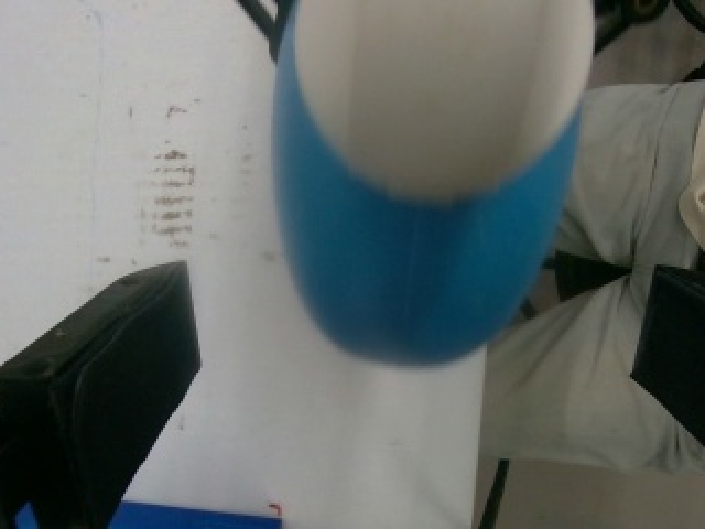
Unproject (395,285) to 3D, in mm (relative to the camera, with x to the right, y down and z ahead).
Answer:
(6, 3, 66)

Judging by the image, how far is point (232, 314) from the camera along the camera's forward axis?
0.359 meters

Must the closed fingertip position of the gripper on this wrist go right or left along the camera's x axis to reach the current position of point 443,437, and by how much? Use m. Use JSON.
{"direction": "right", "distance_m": 0.054}

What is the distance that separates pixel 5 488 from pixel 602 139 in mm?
502

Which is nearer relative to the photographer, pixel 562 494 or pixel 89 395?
pixel 89 395

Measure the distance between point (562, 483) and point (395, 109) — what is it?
115.3cm

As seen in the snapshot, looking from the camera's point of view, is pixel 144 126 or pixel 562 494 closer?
pixel 144 126

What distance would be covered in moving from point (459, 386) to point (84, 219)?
0.307 m

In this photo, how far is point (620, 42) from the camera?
98.2 centimetres

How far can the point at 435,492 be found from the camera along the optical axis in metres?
0.350

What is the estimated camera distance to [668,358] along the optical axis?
96 mm

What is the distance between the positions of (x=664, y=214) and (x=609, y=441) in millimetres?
229

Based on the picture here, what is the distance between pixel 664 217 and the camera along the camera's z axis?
17.44 inches

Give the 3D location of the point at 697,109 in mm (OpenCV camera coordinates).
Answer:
(317, -143, 425)

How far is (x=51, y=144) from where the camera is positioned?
369 millimetres

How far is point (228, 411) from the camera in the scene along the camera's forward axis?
36.1cm

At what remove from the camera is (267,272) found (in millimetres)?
357

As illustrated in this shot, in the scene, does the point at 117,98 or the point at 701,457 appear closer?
the point at 117,98

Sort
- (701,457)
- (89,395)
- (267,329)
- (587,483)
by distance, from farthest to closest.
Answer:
(587,483), (701,457), (267,329), (89,395)

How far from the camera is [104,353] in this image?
0.266 ft

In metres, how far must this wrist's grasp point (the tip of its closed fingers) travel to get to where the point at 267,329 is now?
0.259

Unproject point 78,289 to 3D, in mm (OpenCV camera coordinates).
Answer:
(-208, 19, 368)

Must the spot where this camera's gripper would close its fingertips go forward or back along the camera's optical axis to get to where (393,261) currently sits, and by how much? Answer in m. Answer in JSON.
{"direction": "back", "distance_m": 0.051}

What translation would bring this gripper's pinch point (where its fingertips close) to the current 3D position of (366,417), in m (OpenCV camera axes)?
(-0.003, 0.105, 0.240)

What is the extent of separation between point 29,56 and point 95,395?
0.398 metres

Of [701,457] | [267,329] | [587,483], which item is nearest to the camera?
[267,329]

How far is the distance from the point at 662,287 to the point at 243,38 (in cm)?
34.4
